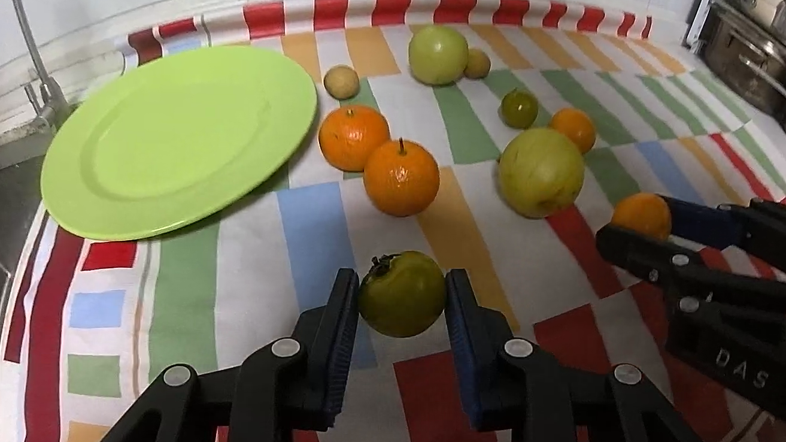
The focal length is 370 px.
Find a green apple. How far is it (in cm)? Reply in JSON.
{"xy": [439, 55], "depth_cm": 26.7}
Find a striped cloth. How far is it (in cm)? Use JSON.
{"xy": [316, 235], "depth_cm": 18.5}
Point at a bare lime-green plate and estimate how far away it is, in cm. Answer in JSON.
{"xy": [178, 139], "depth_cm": 22.2}
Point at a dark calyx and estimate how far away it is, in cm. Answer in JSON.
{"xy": [382, 264], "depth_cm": 11.0}
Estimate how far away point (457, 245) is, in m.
0.186
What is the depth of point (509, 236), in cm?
19.2
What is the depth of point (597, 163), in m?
0.239
